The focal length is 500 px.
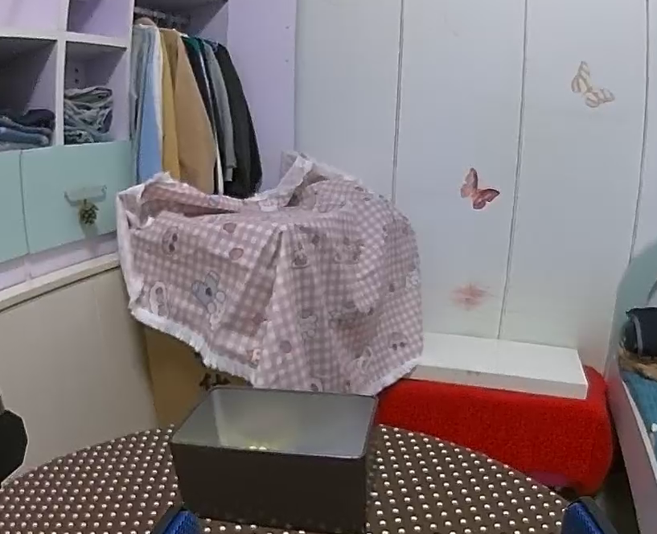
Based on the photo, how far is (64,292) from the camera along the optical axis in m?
0.988

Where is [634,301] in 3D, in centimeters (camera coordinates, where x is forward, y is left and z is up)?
(139.0, -97.7, -6.9)

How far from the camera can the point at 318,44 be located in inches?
64.25

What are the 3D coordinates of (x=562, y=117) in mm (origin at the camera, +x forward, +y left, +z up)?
(1408, -711, 509)

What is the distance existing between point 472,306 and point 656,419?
0.760m

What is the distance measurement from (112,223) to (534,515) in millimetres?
1202

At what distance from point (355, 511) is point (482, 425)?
3.693 ft

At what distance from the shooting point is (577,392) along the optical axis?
123.5cm

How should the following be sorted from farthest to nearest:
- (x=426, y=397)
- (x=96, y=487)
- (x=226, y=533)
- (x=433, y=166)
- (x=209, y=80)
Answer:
(x=433, y=166) → (x=209, y=80) → (x=426, y=397) → (x=96, y=487) → (x=226, y=533)

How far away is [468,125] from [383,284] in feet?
2.003

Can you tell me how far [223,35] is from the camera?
1648 mm

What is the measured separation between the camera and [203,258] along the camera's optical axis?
105.6cm

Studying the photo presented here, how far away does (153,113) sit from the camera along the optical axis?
4.140ft

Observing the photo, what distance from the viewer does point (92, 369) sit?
1.058m

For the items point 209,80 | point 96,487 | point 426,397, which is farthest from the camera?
point 209,80

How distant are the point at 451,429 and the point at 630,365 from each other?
573 mm

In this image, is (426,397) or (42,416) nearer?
(42,416)

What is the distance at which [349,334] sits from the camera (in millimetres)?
1228

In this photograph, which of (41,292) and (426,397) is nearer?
(41,292)

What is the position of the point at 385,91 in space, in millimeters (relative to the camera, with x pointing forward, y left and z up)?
(1594, -176, 596)

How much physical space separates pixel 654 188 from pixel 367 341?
40.65 inches

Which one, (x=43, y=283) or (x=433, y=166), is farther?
(x=433, y=166)

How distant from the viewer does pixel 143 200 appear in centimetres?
115.3
